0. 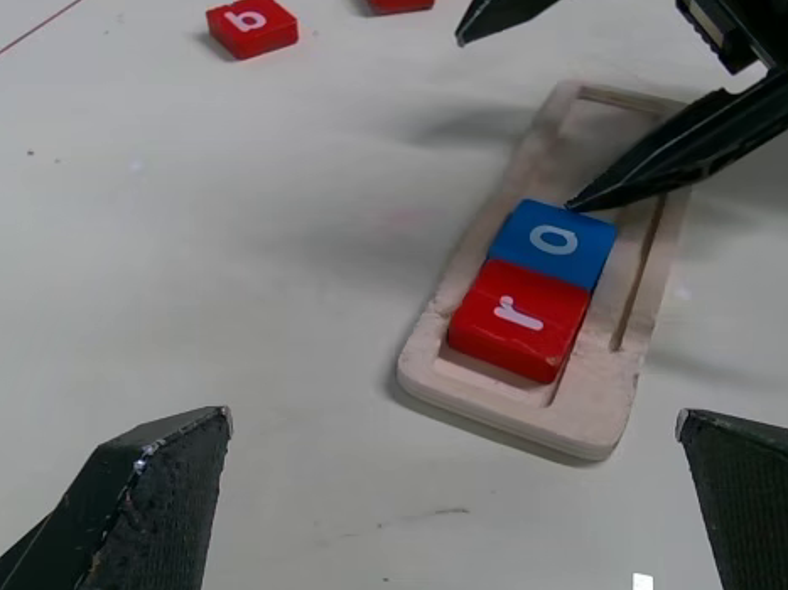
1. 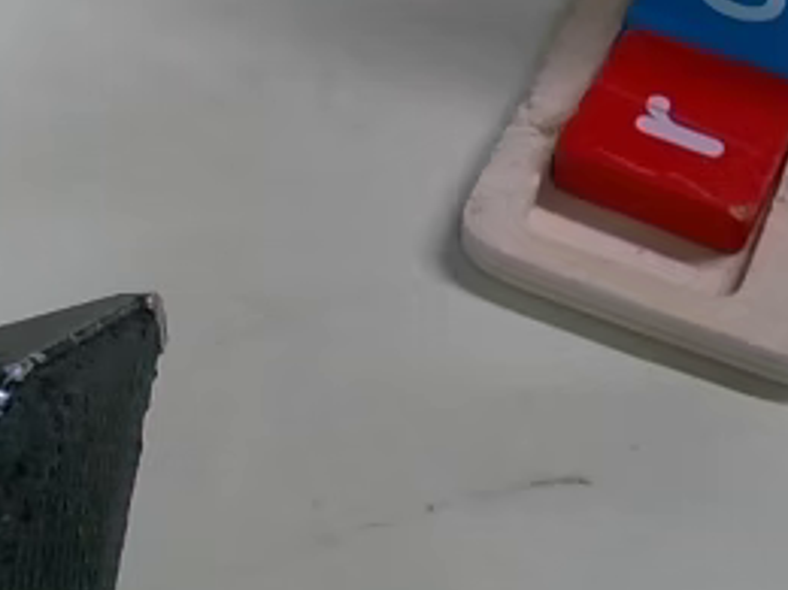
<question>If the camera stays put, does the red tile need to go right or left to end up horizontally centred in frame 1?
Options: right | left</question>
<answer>left</answer>
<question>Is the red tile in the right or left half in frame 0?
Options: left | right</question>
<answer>right</answer>
